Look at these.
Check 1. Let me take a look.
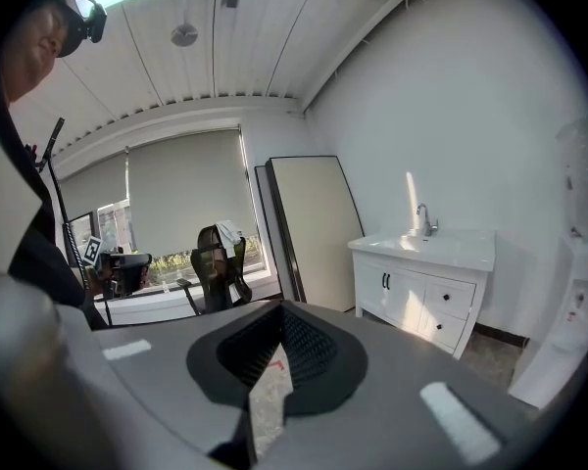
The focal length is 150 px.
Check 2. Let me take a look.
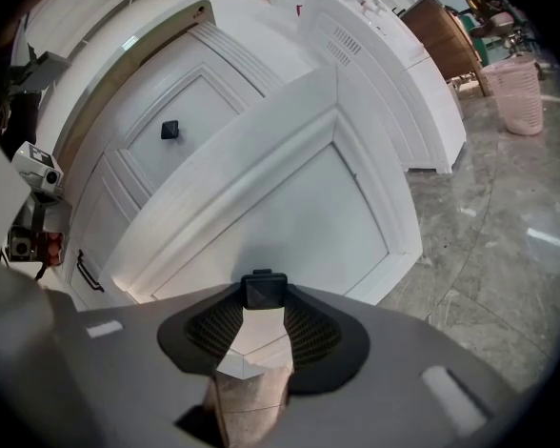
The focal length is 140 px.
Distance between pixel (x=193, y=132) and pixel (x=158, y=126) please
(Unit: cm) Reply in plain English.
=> 7 cm
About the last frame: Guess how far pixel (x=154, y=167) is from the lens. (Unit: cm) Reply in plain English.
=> Somewhere near 18 cm.
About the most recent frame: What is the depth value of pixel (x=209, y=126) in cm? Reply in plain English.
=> It's 19 cm away.
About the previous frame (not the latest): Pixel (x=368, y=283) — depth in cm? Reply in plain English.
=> 119 cm, roughly.
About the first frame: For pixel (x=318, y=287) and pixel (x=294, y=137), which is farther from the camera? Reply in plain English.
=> I'd go with pixel (x=294, y=137).
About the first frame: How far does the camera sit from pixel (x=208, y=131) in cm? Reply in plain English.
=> Its depth is about 170 cm.
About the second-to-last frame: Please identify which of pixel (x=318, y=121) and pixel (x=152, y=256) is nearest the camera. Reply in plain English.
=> Pixel (x=152, y=256) is in front.
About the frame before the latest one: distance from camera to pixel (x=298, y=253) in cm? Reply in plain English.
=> The depth is 145 cm.
